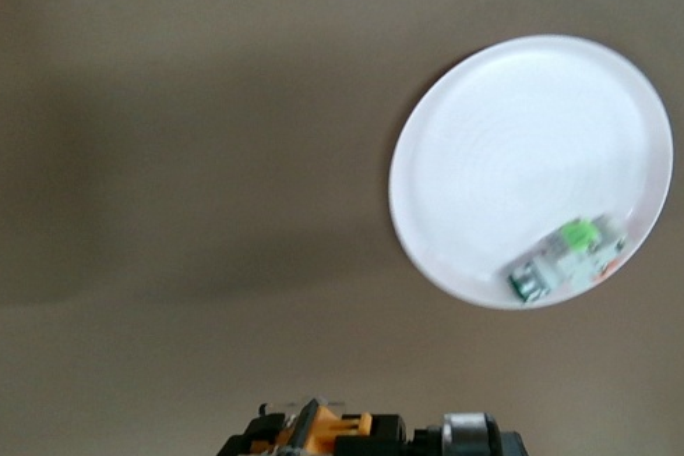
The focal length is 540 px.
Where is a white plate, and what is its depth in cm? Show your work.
Position in the image: (540, 133)
Edge pixels: (406, 252), (654, 90)
Span in pixels = sqrt((654 - 406)^2 + (252 - 90)^2) = 296 px
Physical span ≈ 18.6 cm
Distance = focal length * physical span / span in pixels = 540 * 18.6 / 296 = 33.9 cm
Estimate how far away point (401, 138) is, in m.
0.334
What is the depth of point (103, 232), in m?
0.371
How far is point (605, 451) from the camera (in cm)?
48.9
